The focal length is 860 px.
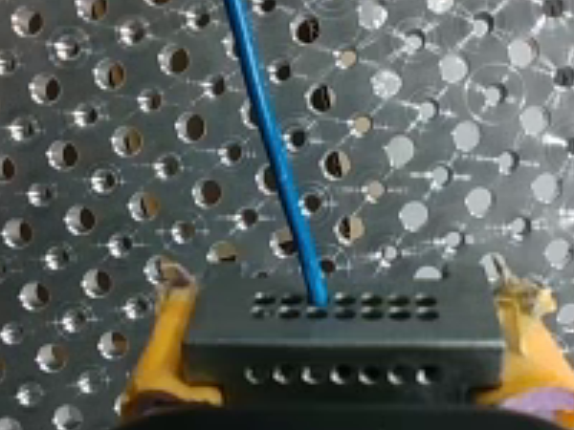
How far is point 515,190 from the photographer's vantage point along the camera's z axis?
0.27m

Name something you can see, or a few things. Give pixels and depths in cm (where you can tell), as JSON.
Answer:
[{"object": "black connector", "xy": [340, 348], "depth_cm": 10.9}, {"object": "blue cable", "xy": [265, 127]}]

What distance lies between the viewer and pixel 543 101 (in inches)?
10.35

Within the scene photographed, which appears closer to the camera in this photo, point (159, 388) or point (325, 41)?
point (159, 388)

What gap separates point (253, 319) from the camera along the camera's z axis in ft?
0.38

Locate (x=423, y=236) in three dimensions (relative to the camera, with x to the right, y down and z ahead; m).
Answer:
(0.043, 0.007, 0.272)

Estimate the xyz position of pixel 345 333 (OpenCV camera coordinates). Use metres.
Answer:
(0.008, 0.015, 0.111)

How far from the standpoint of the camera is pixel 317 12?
26.7 centimetres

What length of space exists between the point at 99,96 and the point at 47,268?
0.06 metres

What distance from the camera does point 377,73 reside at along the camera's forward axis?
26.7 cm

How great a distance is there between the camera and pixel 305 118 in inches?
10.70

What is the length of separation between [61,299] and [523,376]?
0.655 feet

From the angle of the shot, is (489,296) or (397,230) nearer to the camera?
(489,296)

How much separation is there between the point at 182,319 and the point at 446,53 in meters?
0.17

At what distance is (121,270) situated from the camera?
0.917 ft

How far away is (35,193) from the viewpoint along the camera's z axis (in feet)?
0.92

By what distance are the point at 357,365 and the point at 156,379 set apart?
0.085 ft
